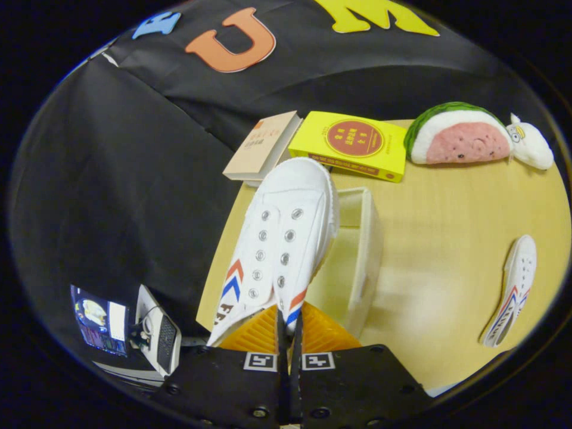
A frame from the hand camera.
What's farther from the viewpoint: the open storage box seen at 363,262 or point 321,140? point 321,140
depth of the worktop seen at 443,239 265 millimeters
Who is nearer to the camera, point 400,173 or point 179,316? point 400,173
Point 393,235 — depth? 327 millimeters
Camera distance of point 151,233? 710 millimeters
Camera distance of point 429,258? 266 millimeters
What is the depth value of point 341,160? 384 millimeters
